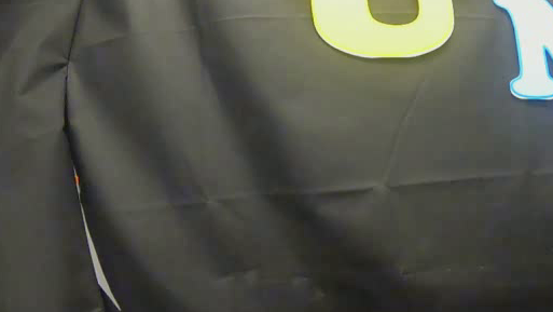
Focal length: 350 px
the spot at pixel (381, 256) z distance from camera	51.7 centimetres
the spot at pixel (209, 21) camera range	52.9 centimetres
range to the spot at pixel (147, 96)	52.3 centimetres
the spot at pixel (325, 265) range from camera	52.8 centimetres
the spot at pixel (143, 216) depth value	52.4 centimetres
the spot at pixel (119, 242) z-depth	52.1 centimetres
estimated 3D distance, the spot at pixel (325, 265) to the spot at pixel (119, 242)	34.0 centimetres
